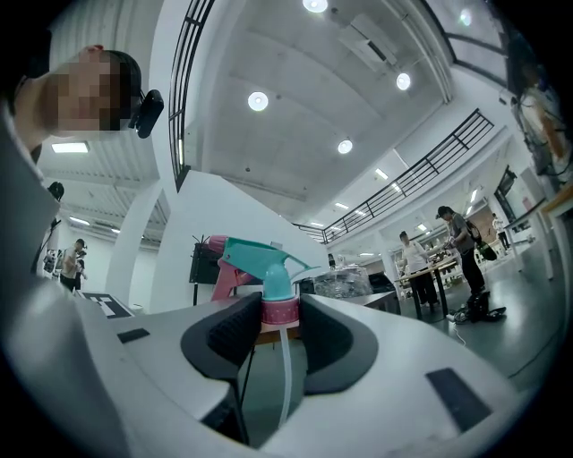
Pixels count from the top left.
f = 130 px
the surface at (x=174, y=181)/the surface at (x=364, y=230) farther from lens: The surface at (x=364, y=230).
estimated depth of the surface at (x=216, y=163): 4.24 metres.
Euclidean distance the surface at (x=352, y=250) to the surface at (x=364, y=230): 1.09 metres.
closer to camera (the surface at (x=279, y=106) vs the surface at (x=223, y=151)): The surface at (x=279, y=106).
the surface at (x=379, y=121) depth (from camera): 3.14 metres.
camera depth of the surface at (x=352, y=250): 4.59 metres.
